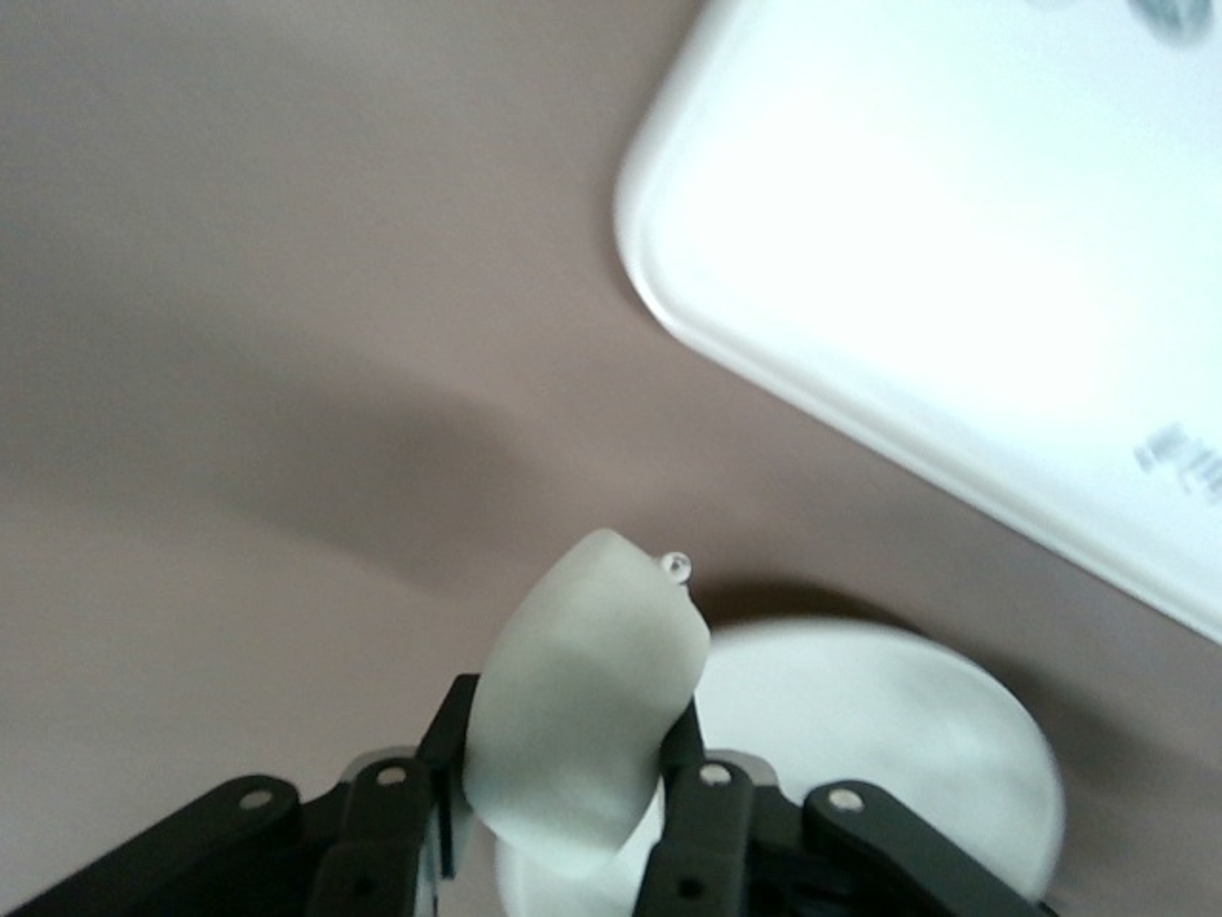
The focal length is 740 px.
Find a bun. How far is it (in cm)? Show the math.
Location: (581, 713)
Edges: (512, 844), (654, 561)
Span in pixels = sqrt((654 - 512)^2 + (844 - 561)^2) = 317 px
Real span: about 5.7 cm
Depth = focal length * real span / span in pixels = 740 * 5.7 / 317 = 13.3 cm
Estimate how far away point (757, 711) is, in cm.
25.4
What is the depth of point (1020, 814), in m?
0.27
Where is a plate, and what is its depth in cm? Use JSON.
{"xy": [915, 746], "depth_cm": 26.3}
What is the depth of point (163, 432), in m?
0.22
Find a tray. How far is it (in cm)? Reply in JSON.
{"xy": [955, 268], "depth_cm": 20.6}
